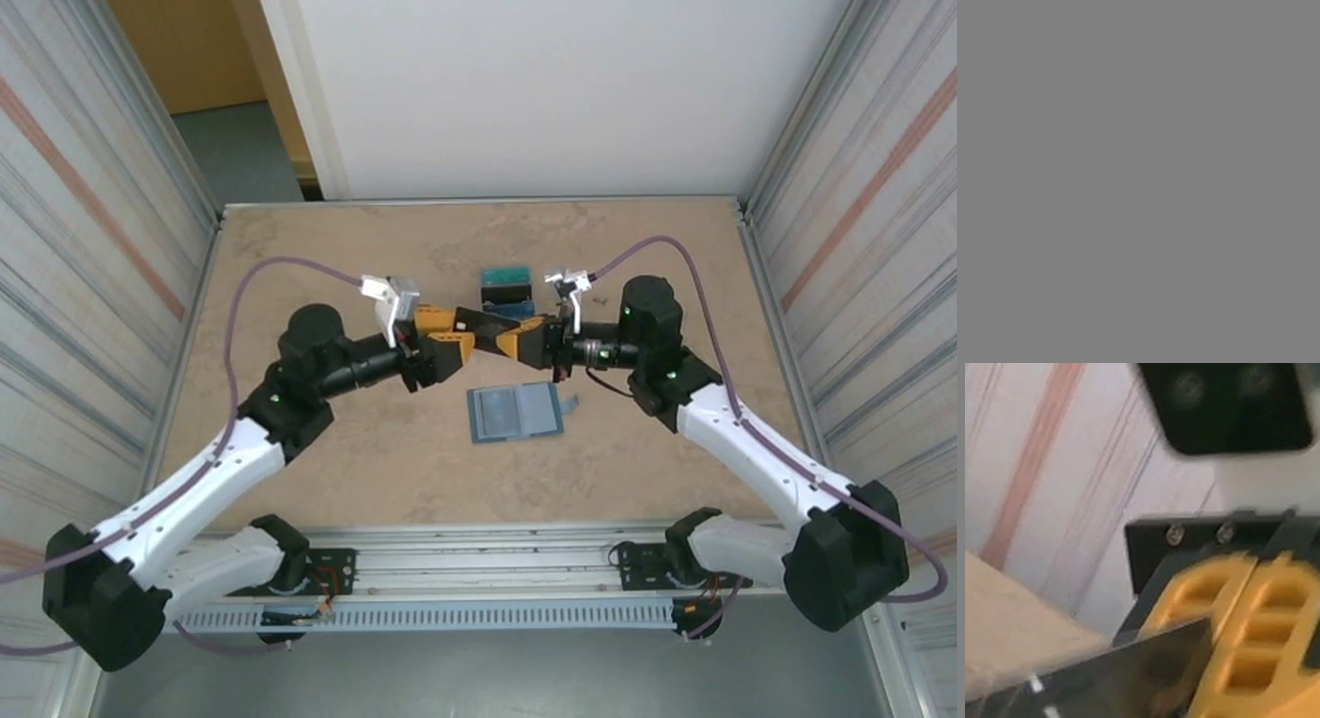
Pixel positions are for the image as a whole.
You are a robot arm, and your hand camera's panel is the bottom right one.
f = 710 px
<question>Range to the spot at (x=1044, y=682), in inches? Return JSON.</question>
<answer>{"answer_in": 4.0}</answer>
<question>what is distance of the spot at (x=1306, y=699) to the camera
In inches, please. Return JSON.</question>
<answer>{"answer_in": 5.4}</answer>
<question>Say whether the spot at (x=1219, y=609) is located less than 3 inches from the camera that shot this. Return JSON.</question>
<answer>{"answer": false}</answer>
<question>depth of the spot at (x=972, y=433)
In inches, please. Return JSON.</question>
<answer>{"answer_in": 32.1}</answer>
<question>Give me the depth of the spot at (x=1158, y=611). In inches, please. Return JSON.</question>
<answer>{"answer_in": 6.8}</answer>
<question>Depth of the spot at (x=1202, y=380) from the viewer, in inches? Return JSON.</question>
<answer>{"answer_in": 7.1}</answer>
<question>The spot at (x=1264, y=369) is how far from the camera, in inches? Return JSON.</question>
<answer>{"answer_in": 6.9}</answer>
